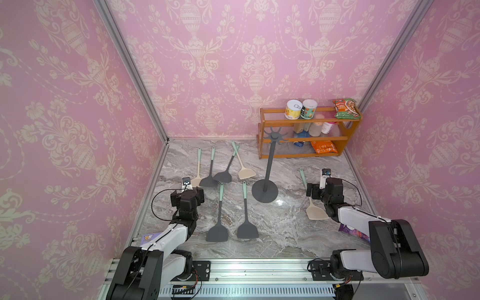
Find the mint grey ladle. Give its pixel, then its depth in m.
(218, 232), 0.855 m
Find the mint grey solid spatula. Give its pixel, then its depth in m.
(248, 230), 0.835 m
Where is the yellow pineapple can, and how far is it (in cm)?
(293, 111), 87.6 cm
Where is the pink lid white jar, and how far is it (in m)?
(315, 128), 1.007 m
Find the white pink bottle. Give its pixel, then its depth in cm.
(327, 125), 98.5 cm
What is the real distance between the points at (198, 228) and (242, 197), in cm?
25.4
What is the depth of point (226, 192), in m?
0.982
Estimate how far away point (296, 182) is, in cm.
102.4
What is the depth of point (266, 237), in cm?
84.0
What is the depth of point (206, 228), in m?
0.866
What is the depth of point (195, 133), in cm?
123.6
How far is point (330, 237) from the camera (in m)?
0.839
